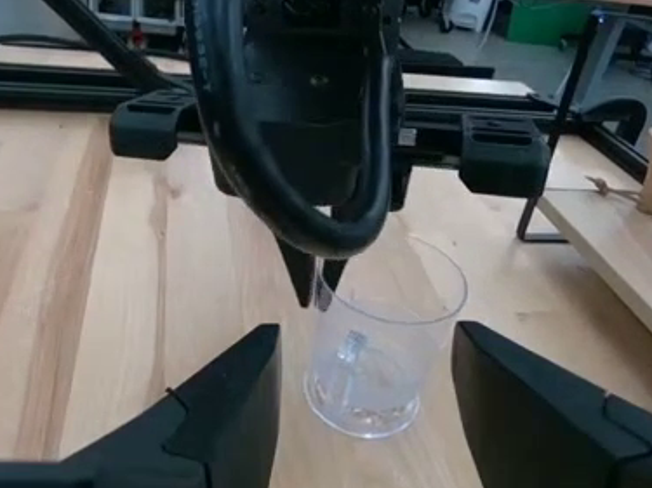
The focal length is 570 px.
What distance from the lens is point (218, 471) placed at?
0.061 m

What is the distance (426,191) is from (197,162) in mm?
210

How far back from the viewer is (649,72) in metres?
4.121

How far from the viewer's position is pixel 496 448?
86 mm

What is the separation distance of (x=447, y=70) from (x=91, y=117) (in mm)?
517

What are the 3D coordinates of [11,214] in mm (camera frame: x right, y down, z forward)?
(-228, -21, 399)

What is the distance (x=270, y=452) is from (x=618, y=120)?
28.48 inches

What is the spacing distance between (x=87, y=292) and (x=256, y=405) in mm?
301

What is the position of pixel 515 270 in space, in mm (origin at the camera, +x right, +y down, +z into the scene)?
(145, 20, 435)

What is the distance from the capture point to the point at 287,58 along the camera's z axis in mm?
186

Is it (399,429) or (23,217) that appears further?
(23,217)

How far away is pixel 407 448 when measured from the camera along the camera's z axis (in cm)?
28.7

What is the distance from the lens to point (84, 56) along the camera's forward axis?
2.112 feet

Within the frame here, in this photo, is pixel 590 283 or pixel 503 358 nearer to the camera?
pixel 503 358

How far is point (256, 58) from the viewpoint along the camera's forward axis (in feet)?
0.614

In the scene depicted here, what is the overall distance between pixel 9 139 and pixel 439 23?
4462 millimetres

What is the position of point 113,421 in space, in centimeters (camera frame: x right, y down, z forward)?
(-10.5, 8.8, 27.4)

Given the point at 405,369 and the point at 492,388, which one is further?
the point at 405,369

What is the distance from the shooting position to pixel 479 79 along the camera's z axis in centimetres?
81.5

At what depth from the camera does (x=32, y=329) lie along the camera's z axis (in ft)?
1.029

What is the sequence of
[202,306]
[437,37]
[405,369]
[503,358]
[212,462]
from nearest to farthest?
[212,462], [503,358], [405,369], [202,306], [437,37]

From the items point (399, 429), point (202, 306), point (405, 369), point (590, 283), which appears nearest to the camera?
point (405, 369)

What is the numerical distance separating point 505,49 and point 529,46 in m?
0.258
